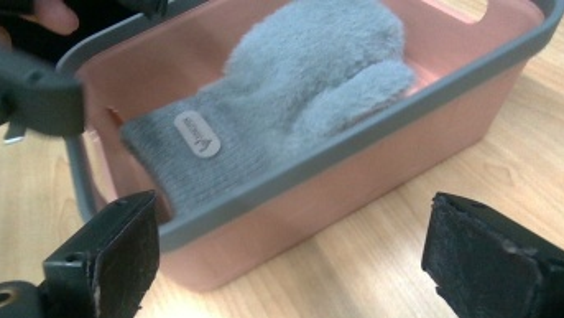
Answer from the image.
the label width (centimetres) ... 1.7
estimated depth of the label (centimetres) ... 20.2
